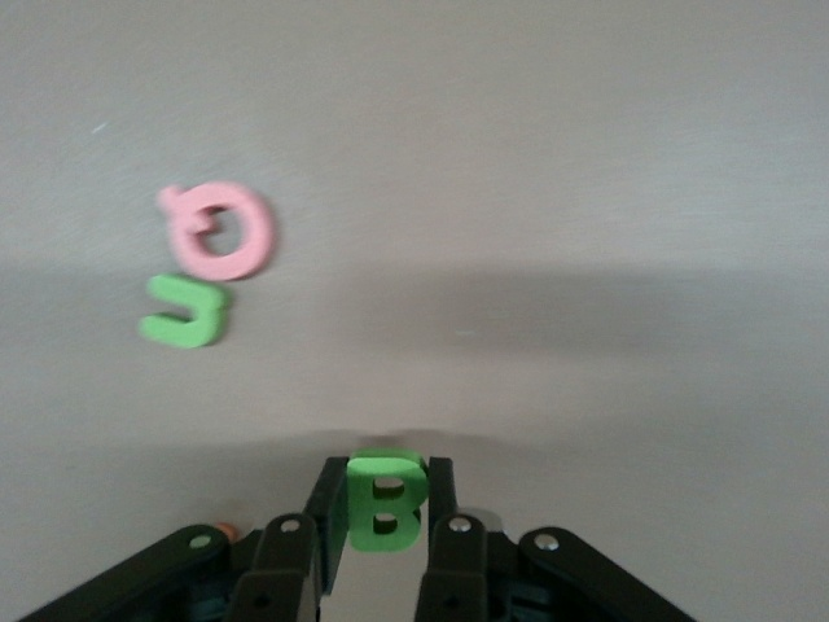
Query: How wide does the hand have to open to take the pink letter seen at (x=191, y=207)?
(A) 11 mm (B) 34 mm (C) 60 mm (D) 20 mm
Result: B
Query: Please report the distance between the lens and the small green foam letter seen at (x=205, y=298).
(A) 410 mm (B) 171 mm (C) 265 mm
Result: B
